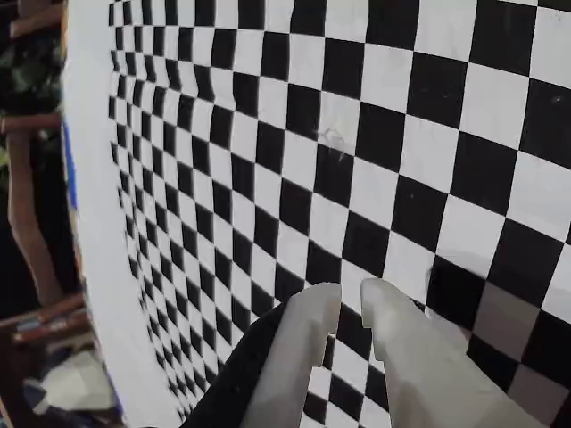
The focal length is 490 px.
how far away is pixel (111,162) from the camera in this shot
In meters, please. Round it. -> Depth: 0.40 m.
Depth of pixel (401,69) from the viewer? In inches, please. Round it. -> It's about 6 in away.
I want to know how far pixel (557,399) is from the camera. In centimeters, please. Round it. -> That's 12 cm.
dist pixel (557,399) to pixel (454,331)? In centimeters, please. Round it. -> Around 5 cm.
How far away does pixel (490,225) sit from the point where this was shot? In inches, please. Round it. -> About 5 in.
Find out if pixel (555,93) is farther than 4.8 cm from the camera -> yes
